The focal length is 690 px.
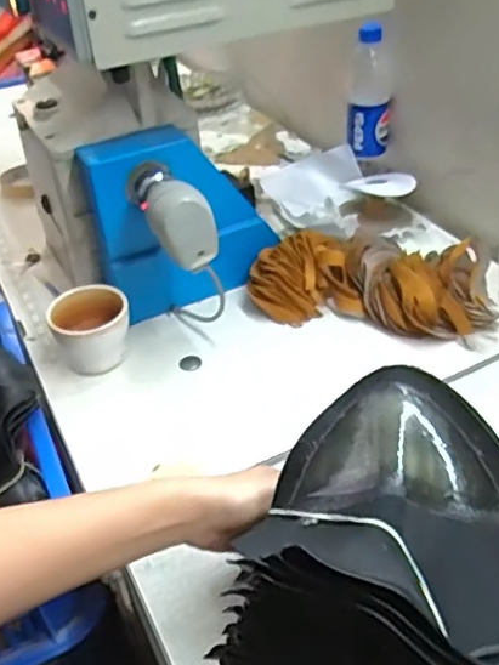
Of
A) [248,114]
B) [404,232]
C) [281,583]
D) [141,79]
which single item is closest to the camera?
[281,583]

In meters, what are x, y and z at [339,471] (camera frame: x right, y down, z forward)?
(0.053, 0.082, 0.410)

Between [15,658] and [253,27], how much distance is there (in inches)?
24.11

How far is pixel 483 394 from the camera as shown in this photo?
24.86 inches

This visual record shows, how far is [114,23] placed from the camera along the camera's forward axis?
57.7 cm

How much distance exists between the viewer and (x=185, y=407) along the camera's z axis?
72.7cm

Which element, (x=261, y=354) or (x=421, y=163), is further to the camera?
(x=421, y=163)

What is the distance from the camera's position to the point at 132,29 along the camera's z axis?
0.586m

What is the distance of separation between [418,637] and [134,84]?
551 millimetres

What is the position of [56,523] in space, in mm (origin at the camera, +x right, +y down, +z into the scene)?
(-123, 121, 442)

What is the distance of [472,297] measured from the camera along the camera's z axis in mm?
730

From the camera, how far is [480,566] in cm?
37.2

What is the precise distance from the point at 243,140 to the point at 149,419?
0.611 metres

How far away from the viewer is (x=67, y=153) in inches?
27.31

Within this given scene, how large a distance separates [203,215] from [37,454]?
10.23 inches

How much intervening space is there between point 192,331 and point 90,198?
181 mm

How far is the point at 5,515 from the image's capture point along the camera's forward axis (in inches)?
17.30

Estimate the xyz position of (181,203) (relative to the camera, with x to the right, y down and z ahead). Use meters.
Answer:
(-0.062, -0.118, 0.618)

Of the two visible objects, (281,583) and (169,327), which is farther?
(169,327)

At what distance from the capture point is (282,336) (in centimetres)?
75.4

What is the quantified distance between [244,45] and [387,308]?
0.621 metres

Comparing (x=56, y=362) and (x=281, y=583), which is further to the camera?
(x=56, y=362)

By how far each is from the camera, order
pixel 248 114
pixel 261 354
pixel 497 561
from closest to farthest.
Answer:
1. pixel 497 561
2. pixel 261 354
3. pixel 248 114
